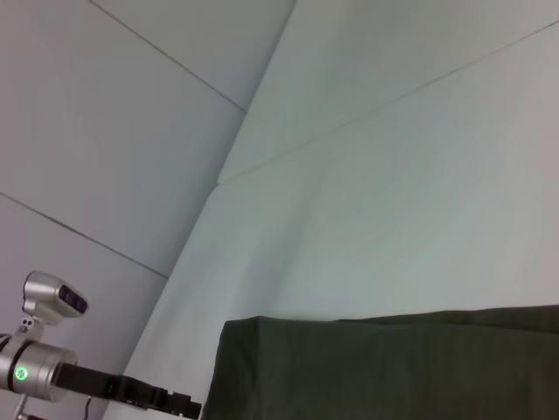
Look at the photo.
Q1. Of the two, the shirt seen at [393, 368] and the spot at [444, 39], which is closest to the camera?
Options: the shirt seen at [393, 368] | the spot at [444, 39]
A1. the shirt seen at [393, 368]

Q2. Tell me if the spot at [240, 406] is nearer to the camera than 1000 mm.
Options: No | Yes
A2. Yes

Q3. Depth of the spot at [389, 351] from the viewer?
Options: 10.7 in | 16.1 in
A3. 16.1 in

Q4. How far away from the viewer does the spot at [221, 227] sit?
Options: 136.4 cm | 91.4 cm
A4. 91.4 cm

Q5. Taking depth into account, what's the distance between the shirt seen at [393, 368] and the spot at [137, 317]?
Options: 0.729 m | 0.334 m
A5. 0.729 m

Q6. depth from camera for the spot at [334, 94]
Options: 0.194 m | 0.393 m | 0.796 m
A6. 0.796 m

